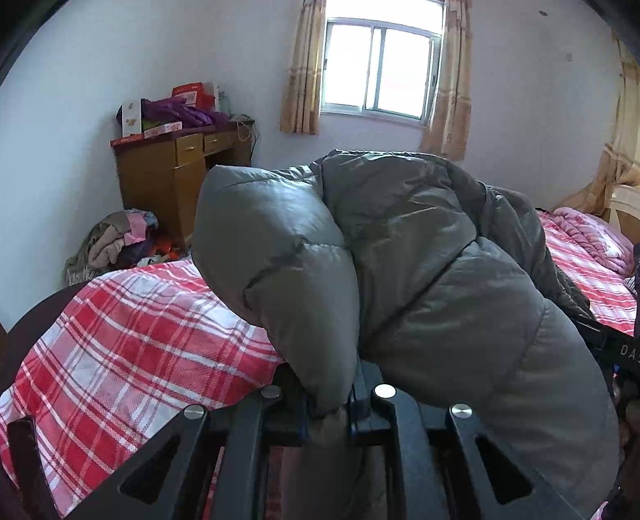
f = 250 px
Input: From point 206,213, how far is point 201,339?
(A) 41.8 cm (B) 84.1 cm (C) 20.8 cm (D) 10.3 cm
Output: (C) 20.8 cm
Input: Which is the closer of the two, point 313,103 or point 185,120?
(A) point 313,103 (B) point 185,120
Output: (B) point 185,120
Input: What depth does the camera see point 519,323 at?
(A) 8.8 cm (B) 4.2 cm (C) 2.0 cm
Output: (A) 8.8 cm
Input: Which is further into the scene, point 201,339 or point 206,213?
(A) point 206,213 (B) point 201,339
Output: (B) point 201,339
